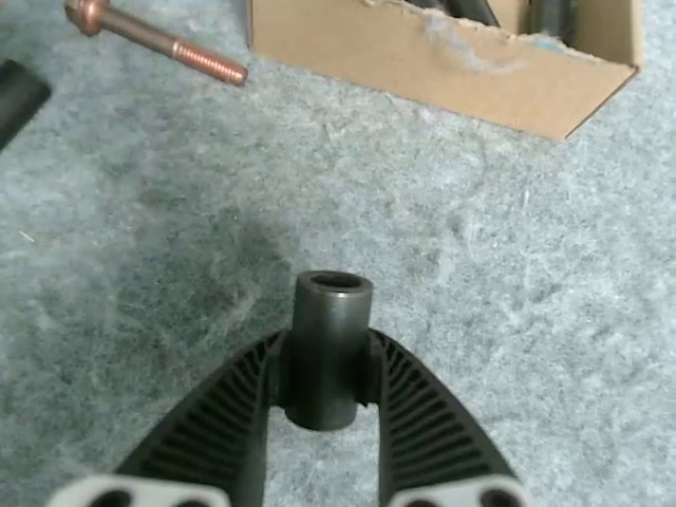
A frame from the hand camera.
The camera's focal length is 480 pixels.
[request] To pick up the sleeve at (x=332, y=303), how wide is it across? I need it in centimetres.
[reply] 2.2 centimetres
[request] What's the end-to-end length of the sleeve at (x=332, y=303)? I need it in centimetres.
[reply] 3.9 centimetres
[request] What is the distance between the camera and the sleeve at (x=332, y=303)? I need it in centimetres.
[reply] 11.0 centimetres
